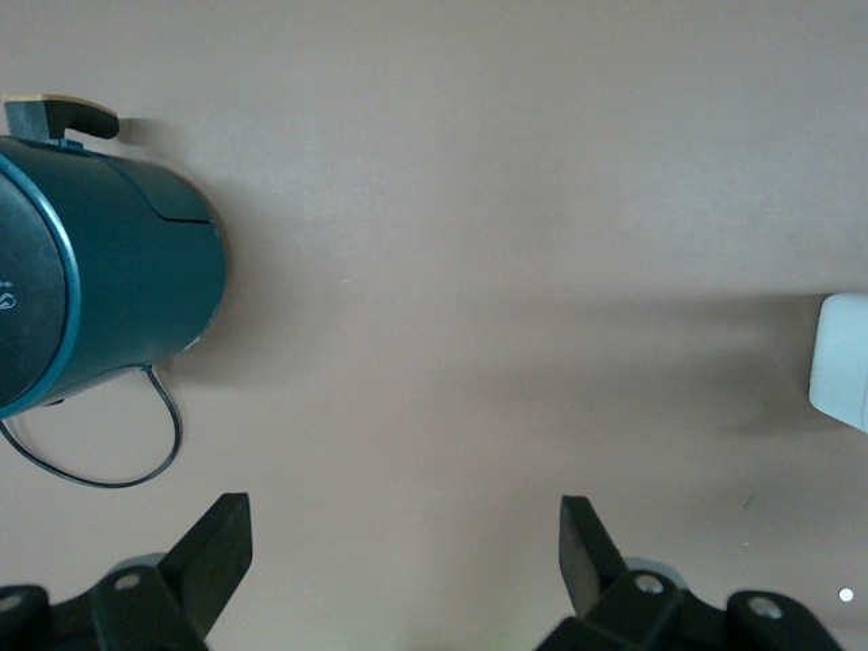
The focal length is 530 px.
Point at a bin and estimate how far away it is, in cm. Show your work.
Pixel: (841, 360)
Edges: (838, 293), (838, 419)
Span in pixels = 419 - 293 = 126 px
True span ≈ 14.1 cm
Depth = focal length * true span / span in pixels = 530 * 14.1 / 126 = 59.3 cm
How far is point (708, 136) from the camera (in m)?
0.582
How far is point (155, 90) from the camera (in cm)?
58.1
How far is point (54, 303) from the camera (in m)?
0.364
